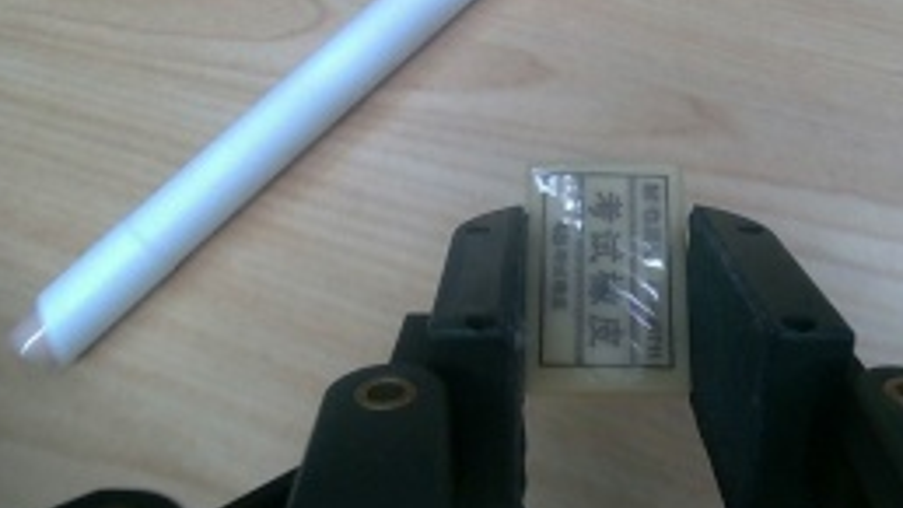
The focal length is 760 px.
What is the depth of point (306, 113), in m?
0.146
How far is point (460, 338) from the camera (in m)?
0.076
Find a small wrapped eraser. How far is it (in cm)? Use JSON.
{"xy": [610, 271], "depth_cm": 10.5}
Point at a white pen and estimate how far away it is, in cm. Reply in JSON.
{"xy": [313, 92], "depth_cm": 14.7}
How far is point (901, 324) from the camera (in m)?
0.133
